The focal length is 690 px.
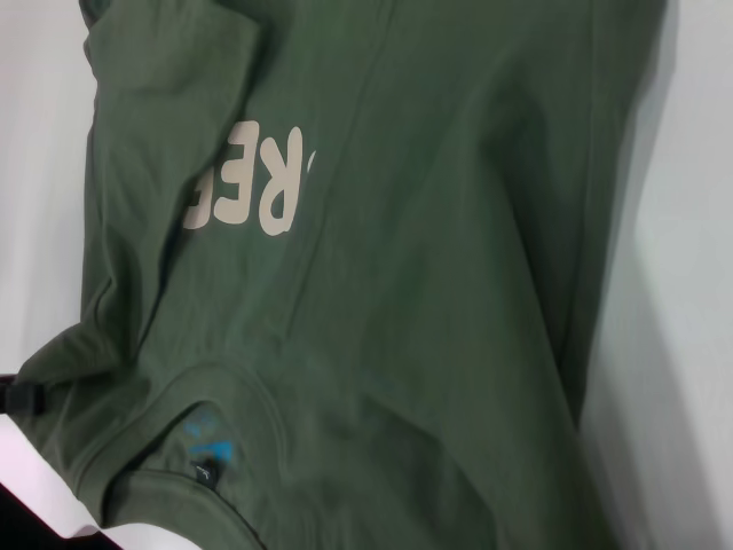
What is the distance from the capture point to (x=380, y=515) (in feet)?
0.825

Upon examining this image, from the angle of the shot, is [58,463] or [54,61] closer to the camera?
[58,463]

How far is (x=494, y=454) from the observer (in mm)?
212

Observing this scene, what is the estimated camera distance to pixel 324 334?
0.288 meters

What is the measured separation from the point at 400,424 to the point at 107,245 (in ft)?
0.843

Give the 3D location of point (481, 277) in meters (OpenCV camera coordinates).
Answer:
(0.034, 0.000, 0.221)

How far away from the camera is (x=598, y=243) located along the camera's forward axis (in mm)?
205

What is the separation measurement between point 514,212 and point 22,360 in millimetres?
543

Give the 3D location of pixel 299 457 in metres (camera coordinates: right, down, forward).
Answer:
(-0.031, 0.076, 0.293)

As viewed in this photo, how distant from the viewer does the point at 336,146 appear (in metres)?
0.295

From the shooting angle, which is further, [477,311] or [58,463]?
[58,463]

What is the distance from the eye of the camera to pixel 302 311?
0.987 feet

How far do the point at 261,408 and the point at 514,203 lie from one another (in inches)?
6.25

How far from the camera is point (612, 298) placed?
0.663 feet

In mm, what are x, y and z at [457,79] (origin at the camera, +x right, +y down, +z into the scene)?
(30, -70, 245)

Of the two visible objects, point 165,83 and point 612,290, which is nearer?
point 612,290

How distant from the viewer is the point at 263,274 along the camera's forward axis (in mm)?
327

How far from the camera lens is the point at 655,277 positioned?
7.62 inches

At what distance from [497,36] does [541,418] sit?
12.5cm

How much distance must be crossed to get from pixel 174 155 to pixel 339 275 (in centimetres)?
15.8

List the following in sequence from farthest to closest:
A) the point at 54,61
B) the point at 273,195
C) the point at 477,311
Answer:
the point at 54,61 → the point at 273,195 → the point at 477,311

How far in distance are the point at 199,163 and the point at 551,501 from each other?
0.258 m

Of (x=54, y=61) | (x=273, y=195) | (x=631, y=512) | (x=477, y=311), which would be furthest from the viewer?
(x=54, y=61)
